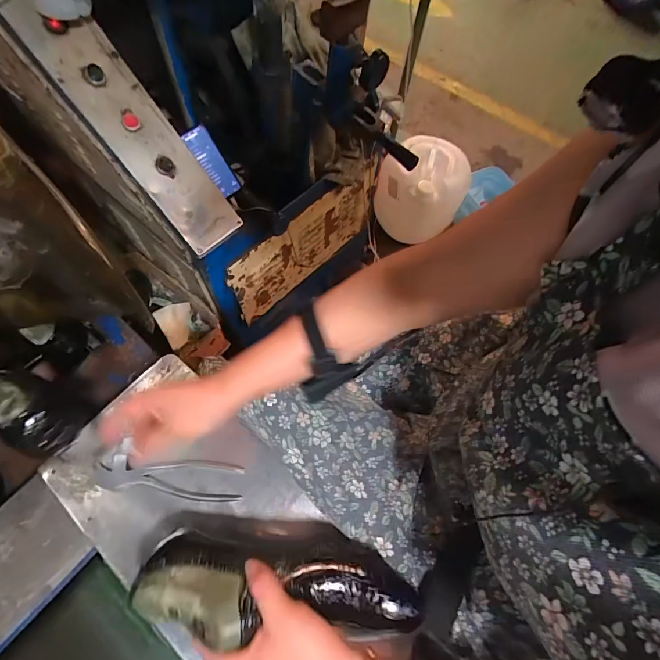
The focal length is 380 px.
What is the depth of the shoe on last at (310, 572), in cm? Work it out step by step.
Edges: (133, 581), (418, 599)
True size ≈ 30.7 cm
Apparent size = √((418 − 133)² + (599 − 581)²) = 286 px
Depth = focal length × true size / apparent size = 380 × 30.7 / 286 = 40.8 cm
